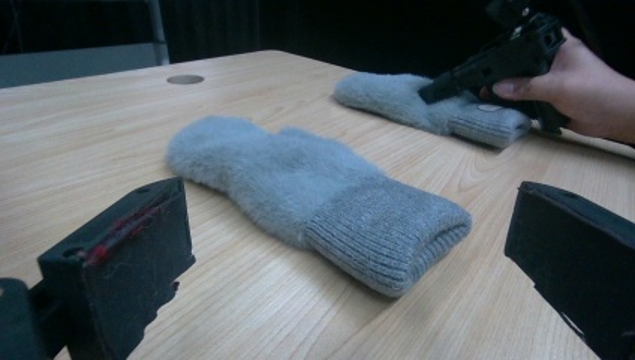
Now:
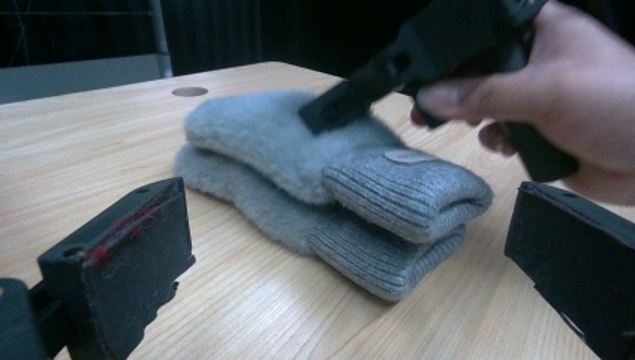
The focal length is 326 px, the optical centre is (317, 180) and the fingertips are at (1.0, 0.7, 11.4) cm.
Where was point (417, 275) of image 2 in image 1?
[419, 269]
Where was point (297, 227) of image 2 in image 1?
[293, 220]
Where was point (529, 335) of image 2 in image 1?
[537, 334]
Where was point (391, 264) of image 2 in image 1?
[392, 258]
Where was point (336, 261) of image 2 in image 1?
[334, 255]
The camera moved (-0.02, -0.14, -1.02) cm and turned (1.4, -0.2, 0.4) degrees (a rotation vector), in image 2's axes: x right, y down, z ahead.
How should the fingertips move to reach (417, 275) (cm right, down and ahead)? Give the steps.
Match in image 1: (419, 269)
Lens distortion: small
Without the rotation = (419, 269) rotated by (-1.4, 0.2, -0.4) degrees = (422, 277)
Shift in x = 422 - 417 = 5 px, too small to triangulate
Depth ≈ 17.7 cm
Right of the camera = (x - centre x) * depth / focal length = (417 - 317) * 17.7 / 326 = 5.4 cm
Down from the camera = (y - centre y) * depth / focal length = (275 - 180) * 17.7 / 326 = 5.2 cm
From the fingertips = (right, down, depth) - fingertips = (5.4, 5.2, 17.7) - (1.0, 0.7, 11.4) = (4.4, 4.5, 6.3) cm
Would closing now pinch that exact spot? no
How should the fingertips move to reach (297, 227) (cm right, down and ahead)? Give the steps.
Match in image 1: (293, 220)
Lens distortion: small
Without the rotation = (293, 220) rotated by (-1.4, 0.2, -0.4) degrees = (294, 228)
Shift in x = 294 - 297 = -3 px, too small to triangulate
Depth ≈ 19.8 cm
Right of the camera = (x - centre x) * depth / focal length = (297 - 317) * 19.8 / 326 = -1.2 cm
Down from the camera = (y - centre y) * depth / focal length = (227 - 180) * 19.8 / 326 = 2.9 cm
From the fingertips = (right, down, depth) - fingertips = (-1.2, 2.9, 19.8) - (1.0, 0.7, 11.4) = (-2.2, 2.2, 8.4) cm
Would closing now pinch that exact spot? no
